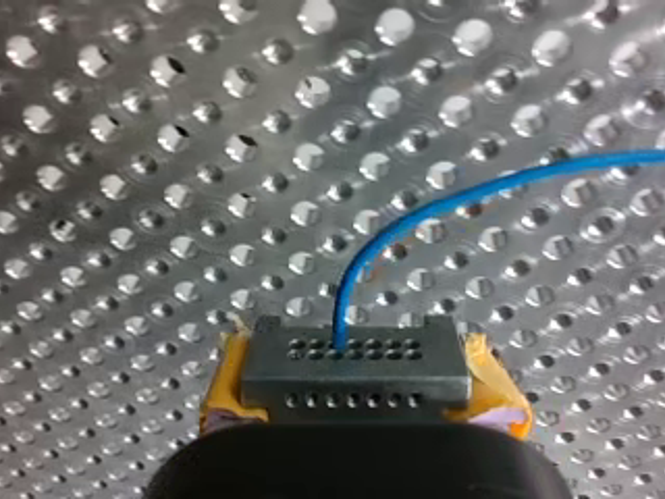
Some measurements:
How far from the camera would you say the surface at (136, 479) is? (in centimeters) 29.8 centimeters
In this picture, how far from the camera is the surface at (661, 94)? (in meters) 0.165 meters
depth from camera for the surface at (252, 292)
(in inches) 8.7 inches
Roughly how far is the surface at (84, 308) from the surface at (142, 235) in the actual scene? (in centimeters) 4.5 centimeters
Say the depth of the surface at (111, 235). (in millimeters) 212 millimeters
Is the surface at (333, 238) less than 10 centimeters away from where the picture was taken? No
